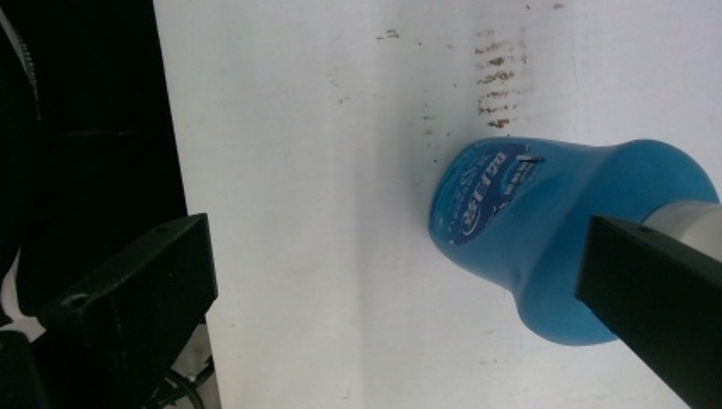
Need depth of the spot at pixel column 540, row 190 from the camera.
I'd say 6.1 inches.

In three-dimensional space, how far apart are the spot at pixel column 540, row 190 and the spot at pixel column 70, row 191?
approx 15.5 inches

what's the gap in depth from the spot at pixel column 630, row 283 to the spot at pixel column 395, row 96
The spot at pixel column 395, row 96 is 7.6 inches farther back.

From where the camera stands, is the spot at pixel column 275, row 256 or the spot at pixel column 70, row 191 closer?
The spot at pixel column 275, row 256, it seems.

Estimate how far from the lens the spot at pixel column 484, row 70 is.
Its depth is about 10.8 inches.

